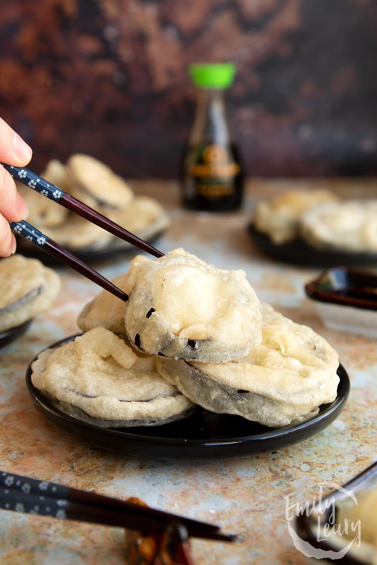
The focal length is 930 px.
Can you tell how far the battered eggplant slice at pixel <263, 375> is from the camera (m)?
0.435 m
Depth of the soy sauce bottle from the viewer (m)?
0.911 m
Estimate the distance from the camera to the black plate rim at pixel <188, 442>. Report lengths in m.
0.419 m
